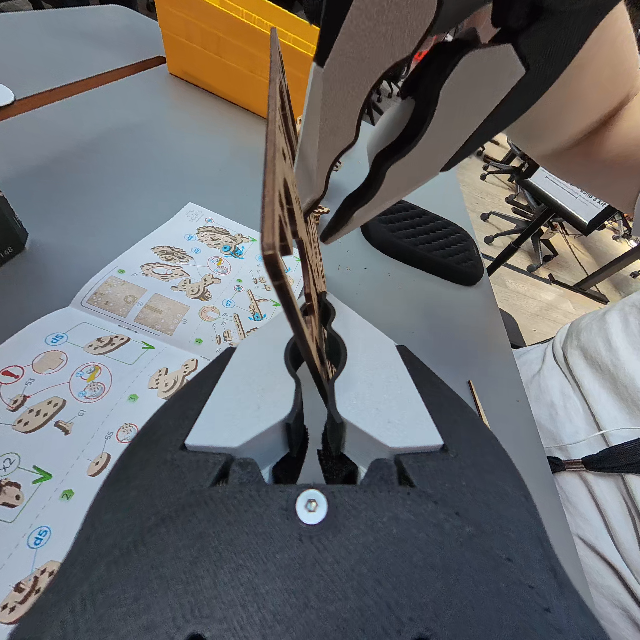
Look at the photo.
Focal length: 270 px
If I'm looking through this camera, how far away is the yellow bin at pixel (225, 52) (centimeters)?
38 cm
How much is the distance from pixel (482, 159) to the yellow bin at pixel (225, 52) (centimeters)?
428 cm
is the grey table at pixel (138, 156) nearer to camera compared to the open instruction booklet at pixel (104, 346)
No
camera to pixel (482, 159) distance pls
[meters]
3.56 m
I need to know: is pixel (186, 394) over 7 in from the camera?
No
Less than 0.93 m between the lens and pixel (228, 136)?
Yes
